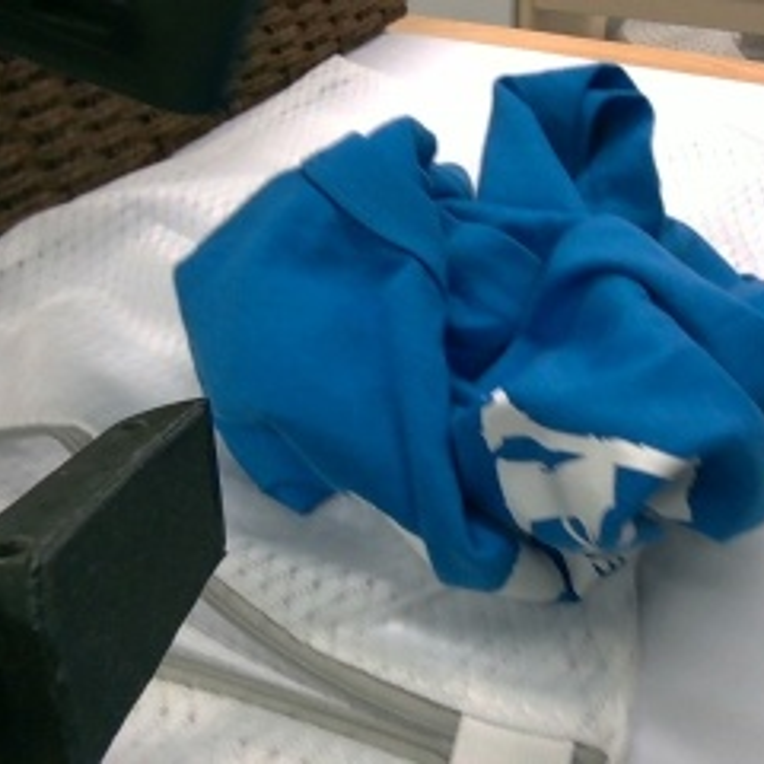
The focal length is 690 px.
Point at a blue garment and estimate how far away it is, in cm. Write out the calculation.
Pixel: (495, 358)
Opposite edges: (421, 127), (593, 579)
Apparent size = √((593 - 421)² + (579 - 127)²) = 484 px
Real size ≈ 12.0 cm
Distance from the camera = focal length × real size / apparent size = 690 × 12.0 / 484 = 17.1 cm
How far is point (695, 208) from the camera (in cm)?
28.6
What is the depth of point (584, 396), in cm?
13.4
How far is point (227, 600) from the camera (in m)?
0.167
